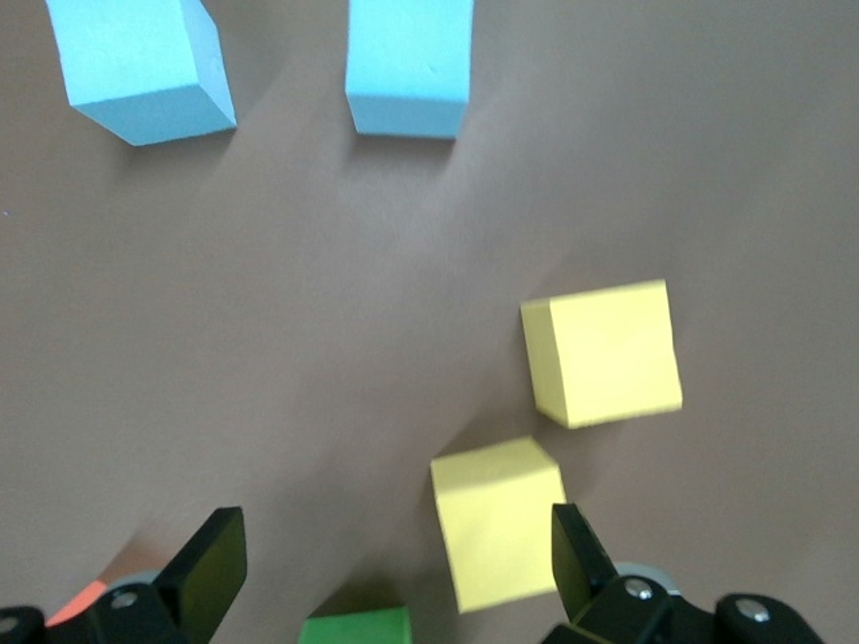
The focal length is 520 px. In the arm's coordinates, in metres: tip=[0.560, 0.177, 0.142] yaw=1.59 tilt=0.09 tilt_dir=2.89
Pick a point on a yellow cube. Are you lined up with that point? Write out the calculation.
Yellow cube: at (497, 493)
Spot straight below the gripper: (406, 417)
Offset right in the image: about 0.046 m
Offset up in the image: about -0.026 m
Image right, in the arm's axes = (cos(yaw), sin(yaw)) = (cos(1.59), sin(1.59)) = (-0.019, 1.000)
Image up, in the arm's axes = (-sin(yaw), cos(yaw)) = (-1.000, -0.019)
Move = offset right * image right + offset up * image up = 0.046 * (-0.019, 1.000) + (-0.026) * (-1.000, -0.019) = (0.025, 0.046) m
New position = tip + move = (0.560, 0.177) + (0.025, 0.046) = (0.585, 0.223) m
Length of the move = sqrt(0.025^2 + 0.046^2) = 0.052 m
Lined up (within 0.02 m)? 0.052 >= 0.02, so no
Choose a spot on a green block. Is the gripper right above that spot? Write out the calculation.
Green block: at (380, 620)
Spot straight below the gripper: (406, 417)
Offset right in the image: about -0.016 m
Offset up in the image: about -0.119 m
Image right, in the arm's axes = (cos(yaw), sin(yaw)) = (cos(1.59), sin(1.59)) = (-0.019, 1.000)
Image up, in the arm's axes = (-sin(yaw), cos(yaw)) = (-1.000, -0.019)
Move = offset right * image right + offset up * image up = -0.016 * (-0.019, 1.000) + (-0.119) * (-1.000, -0.019) = (0.119, -0.014) m
New position = tip + move = (0.560, 0.177) + (0.119, -0.014) = (0.679, 0.163) m
Length of the move = sqrt(0.119^2 + (-0.014)^2) = 0.120 m
Lined up (within 0.02 m)? 0.120 >= 0.02, so no
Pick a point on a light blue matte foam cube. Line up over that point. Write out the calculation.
Light blue matte foam cube: at (141, 61)
Spot straight below the gripper: (406, 417)
Offset right in the image: about -0.121 m
Offset up in the image: about 0.182 m
Image right, in the arm's axes = (cos(yaw), sin(yaw)) = (cos(1.59), sin(1.59)) = (-0.019, 1.000)
Image up, in the arm's axes = (-sin(yaw), cos(yaw)) = (-1.000, -0.019)
Move = offset right * image right + offset up * image up = -0.121 * (-0.019, 1.000) + 0.182 * (-1.000, -0.019) = (-0.180, -0.124) m
New position = tip + move = (0.560, 0.177) + (-0.180, -0.124) = (0.380, 0.053) m
Length of the move = sqrt((-0.180)^2 + (-0.124)^2) = 0.219 m
Lined up to begin with (within 0.02 m)? 0.219 >= 0.02, so no
